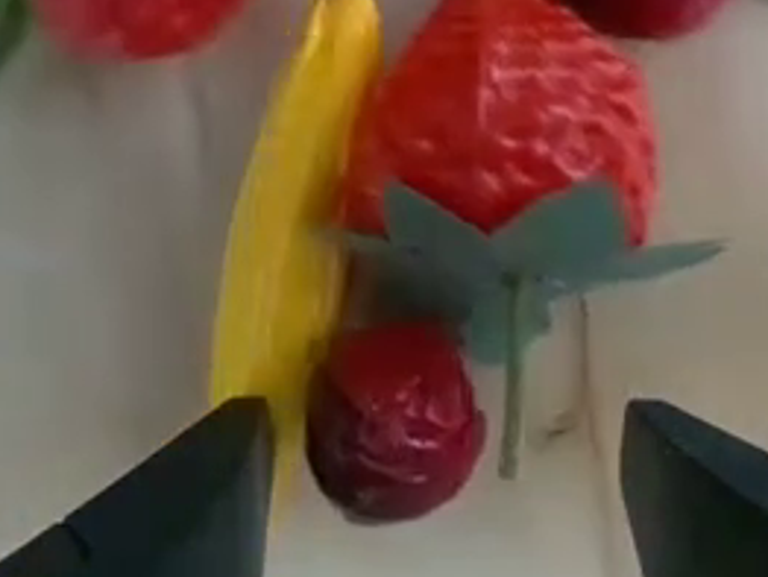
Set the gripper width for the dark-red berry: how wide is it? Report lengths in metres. 0.018
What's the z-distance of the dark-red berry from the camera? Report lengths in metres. 0.098
